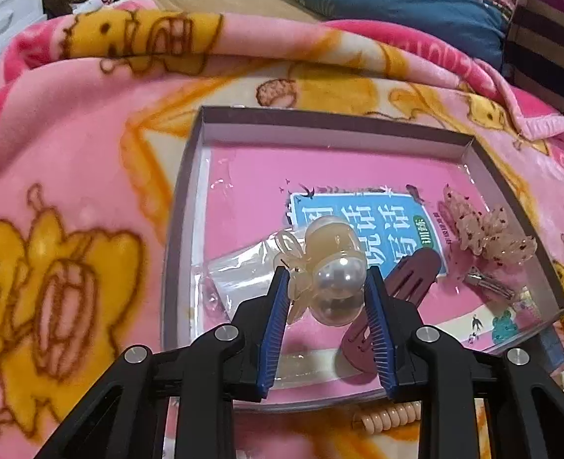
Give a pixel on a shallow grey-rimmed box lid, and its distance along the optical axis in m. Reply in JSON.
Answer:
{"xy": [331, 121], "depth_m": 0.270}

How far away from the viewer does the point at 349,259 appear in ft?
0.34

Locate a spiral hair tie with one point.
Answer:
(390, 418)

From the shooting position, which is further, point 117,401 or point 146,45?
point 146,45

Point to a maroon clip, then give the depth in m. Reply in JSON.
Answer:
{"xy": [405, 279], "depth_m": 0.201}

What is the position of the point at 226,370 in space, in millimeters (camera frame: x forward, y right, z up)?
(74, -16, -37)

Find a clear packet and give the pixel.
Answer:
(237, 269)

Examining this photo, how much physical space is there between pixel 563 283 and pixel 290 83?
41.0 centimetres

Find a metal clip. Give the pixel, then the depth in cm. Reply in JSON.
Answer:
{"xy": [492, 284], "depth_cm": 20.0}

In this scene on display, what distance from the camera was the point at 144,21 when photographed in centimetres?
27.2

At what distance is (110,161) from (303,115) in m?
0.18

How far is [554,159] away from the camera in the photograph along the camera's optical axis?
1.225ft

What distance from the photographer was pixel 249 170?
0.26m

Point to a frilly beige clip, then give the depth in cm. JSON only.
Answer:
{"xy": [487, 232], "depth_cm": 21.4}

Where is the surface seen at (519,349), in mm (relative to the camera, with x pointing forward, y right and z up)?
(59, 62, -35)

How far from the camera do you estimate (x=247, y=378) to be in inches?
2.78

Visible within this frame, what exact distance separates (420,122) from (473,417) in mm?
372

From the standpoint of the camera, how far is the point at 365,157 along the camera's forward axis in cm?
28.9

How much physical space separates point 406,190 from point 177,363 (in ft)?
0.83

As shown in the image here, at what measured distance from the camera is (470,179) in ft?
0.98

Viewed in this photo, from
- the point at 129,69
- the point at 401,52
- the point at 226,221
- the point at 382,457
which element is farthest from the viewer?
the point at 401,52

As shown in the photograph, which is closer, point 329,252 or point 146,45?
point 329,252

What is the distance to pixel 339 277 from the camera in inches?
4.02
